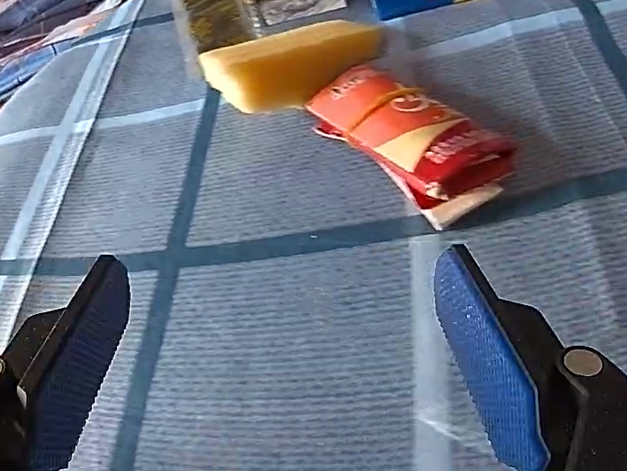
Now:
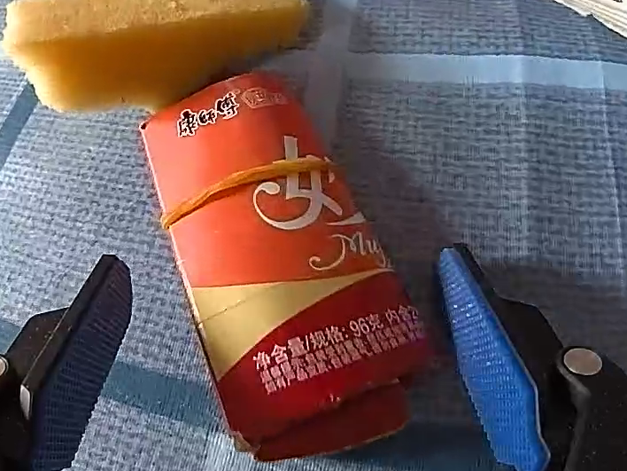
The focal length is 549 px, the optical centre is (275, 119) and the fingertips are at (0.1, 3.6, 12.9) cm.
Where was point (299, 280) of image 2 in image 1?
[433, 124]
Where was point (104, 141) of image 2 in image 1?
[276, 132]
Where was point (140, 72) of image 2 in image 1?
[294, 81]
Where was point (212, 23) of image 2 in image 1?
[331, 45]
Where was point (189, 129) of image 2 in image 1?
[340, 94]
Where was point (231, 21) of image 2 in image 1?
[343, 41]
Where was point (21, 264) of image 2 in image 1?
[245, 209]
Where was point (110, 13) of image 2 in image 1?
[277, 44]
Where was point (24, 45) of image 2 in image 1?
[230, 68]
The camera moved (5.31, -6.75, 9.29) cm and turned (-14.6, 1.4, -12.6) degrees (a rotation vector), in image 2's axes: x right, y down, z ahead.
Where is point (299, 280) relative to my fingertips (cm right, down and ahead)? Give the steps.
In image 1: (433, 124)
Lens distortion: small
Corrected for the turn = (433, 124) rotated by (14.6, -1.4, 12.6) degrees = (433, 17)
Parallax in y = 17 - 280 = -263 px
Pixels from centre = 17 - 119 = -102 px
Depth = (focal length · move down - pixels from centre · move ahead) / parallax = (549 · (-6.75) - (-102) · 9.29) / (-263) = (-3705.75 - (-947.58)) / (-263) = -2758.17 / (-263) = 10.5 cm
Right of the camera = (x - centre x) · depth / focal length = (299 - 275) · 10.5 / 549 = 0.5 cm
Down from the camera = (y - centre y) · depth / focal length = (280 - 119) · 10.5 / 549 = 3.1 cm
Offset = (right, down, depth) - fingertips = (0.5, 3.1, 10.5) - (0.1, 3.6, 12.9) = (0.4, -0.5, -2.4) cm
Between the fingers? maybe
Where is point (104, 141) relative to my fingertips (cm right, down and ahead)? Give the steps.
In image 1: (276, 132)
Lens distortion: small
Corrected for the turn = (276, 132) rotated by (14.6, -1.4, 12.6) degrees = (275, -11)
Parallax in x = 275 - 104 = 171 px
Pixels from centre = 275 - 275 = 0 px
Depth = (focal length · move right - pixels from centre · move ahead) / parallax = (549 · 5.31 - 0 · 9.29) / 171 = (2915.19 - 0) / 171 = 2915.19 / 171 = 17.0 cm
Right of the camera ≈ -5.5 cm
Down from the camera ≈ 0.7 cm
Offset = (right, down, depth) - fingertips = (-5.5, 0.7, 17.0) - (0.1, 3.6, 12.9) = (-5.6, -2.9, 4.1) cm
Between the fingers? no
